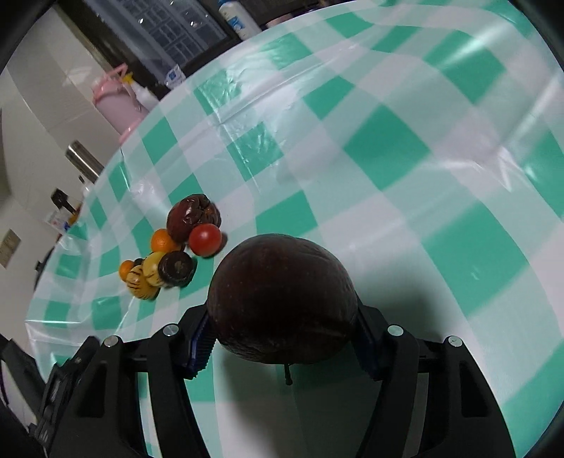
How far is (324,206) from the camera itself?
0.584 ft

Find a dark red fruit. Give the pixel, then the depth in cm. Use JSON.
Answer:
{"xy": [194, 217], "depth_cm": 22.2}

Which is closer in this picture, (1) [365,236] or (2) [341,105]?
(1) [365,236]

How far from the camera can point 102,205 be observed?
308 millimetres

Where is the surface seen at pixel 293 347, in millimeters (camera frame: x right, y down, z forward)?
(4, 42, 72)

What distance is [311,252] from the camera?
0.280ft

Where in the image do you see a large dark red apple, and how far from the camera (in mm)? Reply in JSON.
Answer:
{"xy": [282, 296], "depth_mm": 71}

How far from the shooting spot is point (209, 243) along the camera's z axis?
8.16 inches

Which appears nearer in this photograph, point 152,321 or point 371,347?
point 371,347

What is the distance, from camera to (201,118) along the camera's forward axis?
0.250 m

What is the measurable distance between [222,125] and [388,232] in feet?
0.771

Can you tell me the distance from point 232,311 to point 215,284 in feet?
0.055

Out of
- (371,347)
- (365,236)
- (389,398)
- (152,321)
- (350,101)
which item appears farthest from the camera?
(152,321)

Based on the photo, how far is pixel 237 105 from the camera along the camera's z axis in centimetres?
24.1

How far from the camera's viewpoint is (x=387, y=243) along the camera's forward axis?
128 millimetres

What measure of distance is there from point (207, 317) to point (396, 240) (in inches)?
4.63

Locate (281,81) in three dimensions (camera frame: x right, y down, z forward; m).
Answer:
(-0.003, -0.192, 0.227)

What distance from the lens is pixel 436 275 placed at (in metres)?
0.098

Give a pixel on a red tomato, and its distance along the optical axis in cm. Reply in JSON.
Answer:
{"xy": [205, 240], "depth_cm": 20.7}

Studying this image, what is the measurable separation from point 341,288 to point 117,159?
39.6 centimetres
